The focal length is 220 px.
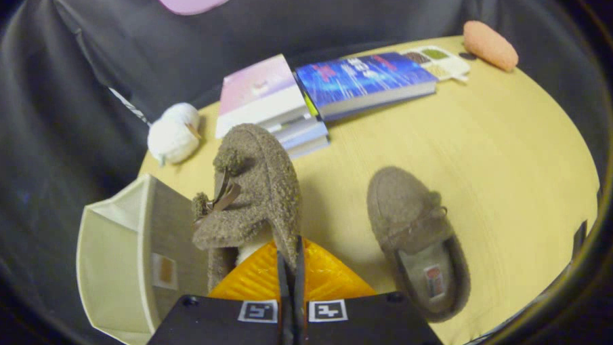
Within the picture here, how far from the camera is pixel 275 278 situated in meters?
0.10

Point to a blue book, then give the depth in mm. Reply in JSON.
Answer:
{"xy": [366, 83], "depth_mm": 386}

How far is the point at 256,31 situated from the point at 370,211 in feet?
2.26

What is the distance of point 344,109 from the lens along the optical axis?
0.38 m

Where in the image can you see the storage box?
[115,265]

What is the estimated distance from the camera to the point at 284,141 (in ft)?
1.29

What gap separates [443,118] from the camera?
0.36 meters

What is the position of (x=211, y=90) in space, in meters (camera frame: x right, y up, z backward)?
(-0.349, 0.345, -0.716)

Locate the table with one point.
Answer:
[504,156]

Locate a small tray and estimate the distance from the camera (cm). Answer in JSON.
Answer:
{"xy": [440, 62], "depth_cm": 43.6}

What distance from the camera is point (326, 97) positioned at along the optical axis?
372mm

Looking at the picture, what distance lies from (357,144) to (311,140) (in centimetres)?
8.3

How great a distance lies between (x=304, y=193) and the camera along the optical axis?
0.36 m

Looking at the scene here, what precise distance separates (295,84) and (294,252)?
13.99 inches

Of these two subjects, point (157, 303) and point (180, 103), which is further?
point (180, 103)

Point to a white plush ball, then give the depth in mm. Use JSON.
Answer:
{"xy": [174, 133], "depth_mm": 438}

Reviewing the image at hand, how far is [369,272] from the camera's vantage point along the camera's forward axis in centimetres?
26.4

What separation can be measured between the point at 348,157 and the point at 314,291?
0.32 meters

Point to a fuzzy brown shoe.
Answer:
(254,190)

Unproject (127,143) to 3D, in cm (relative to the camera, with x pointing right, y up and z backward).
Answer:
(-65.9, 11.1, -61.7)

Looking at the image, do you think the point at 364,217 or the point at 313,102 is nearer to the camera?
the point at 364,217

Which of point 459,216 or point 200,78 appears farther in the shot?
point 200,78

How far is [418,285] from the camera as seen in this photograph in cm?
17.8
